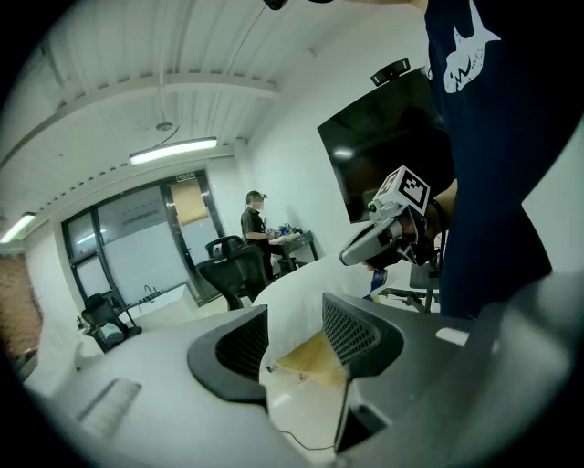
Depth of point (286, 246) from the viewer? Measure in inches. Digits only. 63.5
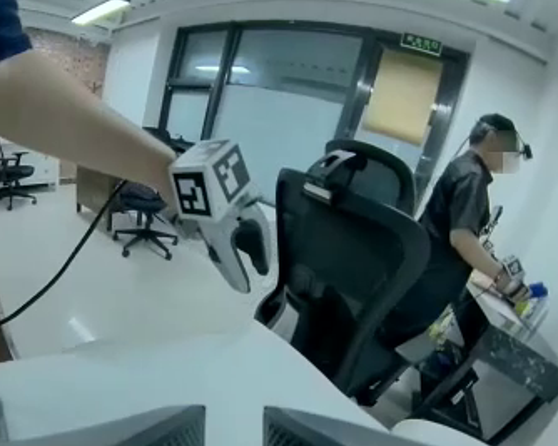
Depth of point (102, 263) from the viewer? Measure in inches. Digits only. 68.4
